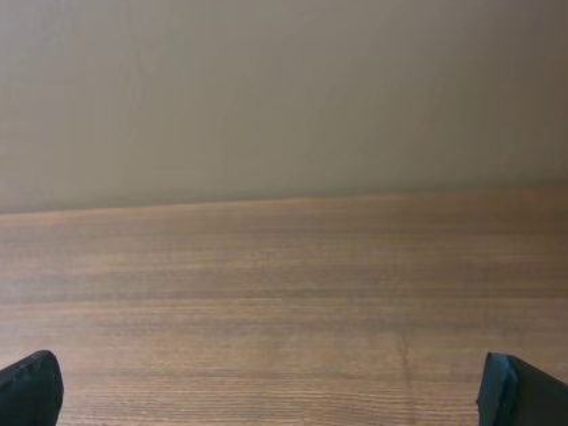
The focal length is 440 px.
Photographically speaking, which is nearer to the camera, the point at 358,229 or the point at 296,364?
the point at 296,364

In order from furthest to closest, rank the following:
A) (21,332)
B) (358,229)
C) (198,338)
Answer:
(358,229) → (21,332) → (198,338)

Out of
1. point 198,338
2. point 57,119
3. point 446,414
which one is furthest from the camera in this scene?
point 57,119

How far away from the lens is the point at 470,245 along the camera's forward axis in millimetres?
478

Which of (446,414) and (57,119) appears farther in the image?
(57,119)

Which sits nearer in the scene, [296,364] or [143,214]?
[296,364]

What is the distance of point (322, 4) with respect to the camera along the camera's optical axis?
0.53m

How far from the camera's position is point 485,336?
1.159 feet

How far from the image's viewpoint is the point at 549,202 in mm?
550

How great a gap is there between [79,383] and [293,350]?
17.1 cm

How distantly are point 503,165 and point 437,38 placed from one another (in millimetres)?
198

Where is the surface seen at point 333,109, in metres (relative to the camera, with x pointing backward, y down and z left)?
(-0.588, -0.137, -0.065)

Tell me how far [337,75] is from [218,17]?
0.17 metres

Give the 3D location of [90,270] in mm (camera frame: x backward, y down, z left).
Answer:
(-499, 65, 220)

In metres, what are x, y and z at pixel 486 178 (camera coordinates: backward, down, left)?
(-0.619, -0.047, -0.283)

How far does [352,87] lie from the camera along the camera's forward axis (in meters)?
0.57

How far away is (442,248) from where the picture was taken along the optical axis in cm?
47.7

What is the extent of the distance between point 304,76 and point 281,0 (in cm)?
9.5

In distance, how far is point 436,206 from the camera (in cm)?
56.9

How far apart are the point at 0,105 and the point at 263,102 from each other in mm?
370

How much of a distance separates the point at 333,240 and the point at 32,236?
1.339 ft

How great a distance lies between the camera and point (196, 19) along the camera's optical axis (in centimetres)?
54.6

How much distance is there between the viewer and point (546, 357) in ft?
1.08
